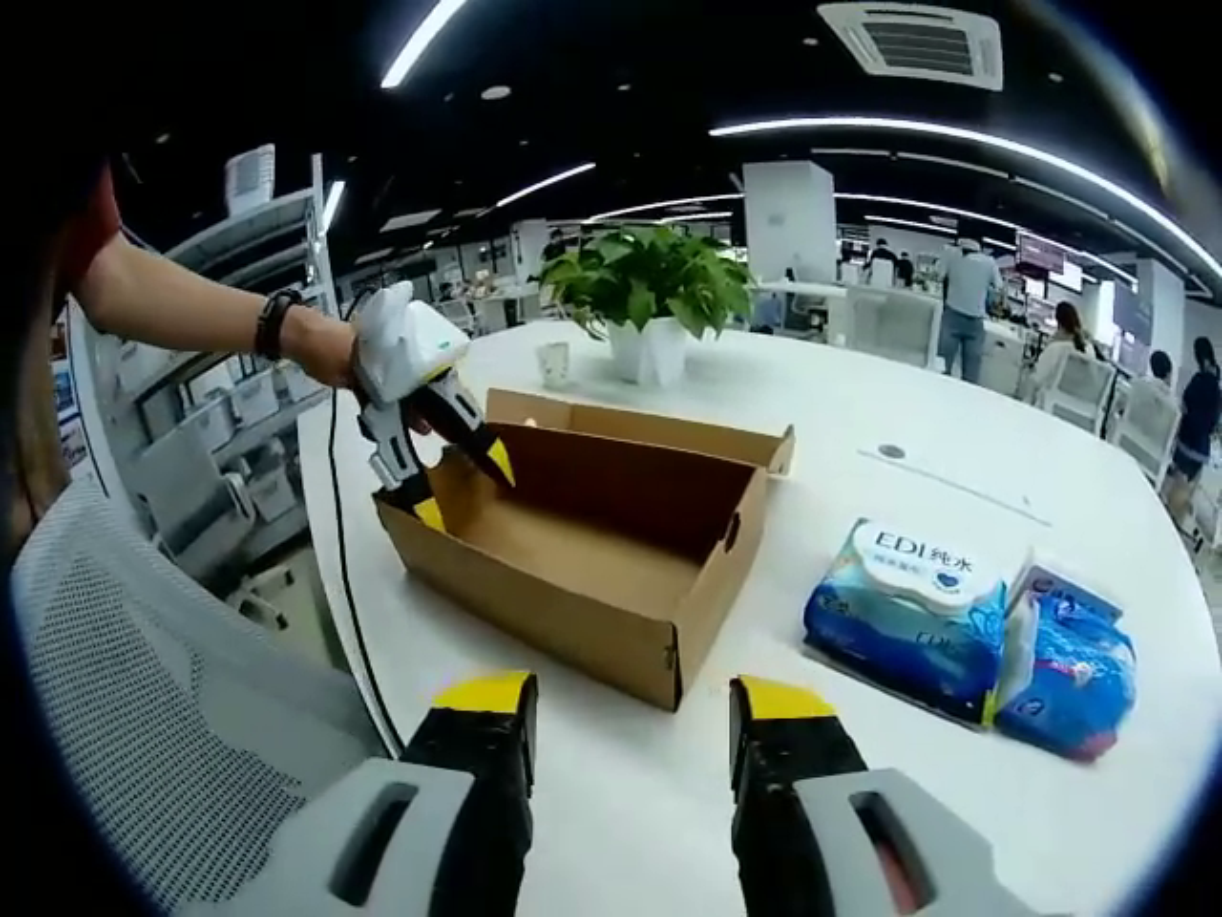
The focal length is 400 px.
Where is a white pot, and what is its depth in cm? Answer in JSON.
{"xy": [652, 354], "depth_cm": 70.2}
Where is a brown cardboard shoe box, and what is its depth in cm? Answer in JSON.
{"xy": [617, 553], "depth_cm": 34.5}
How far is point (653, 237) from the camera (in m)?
0.558
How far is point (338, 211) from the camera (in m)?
2.903
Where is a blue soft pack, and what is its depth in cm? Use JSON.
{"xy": [905, 610], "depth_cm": 19.4}
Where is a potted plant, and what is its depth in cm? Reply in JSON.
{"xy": [642, 287], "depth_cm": 57.4}
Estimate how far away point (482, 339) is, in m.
1.557
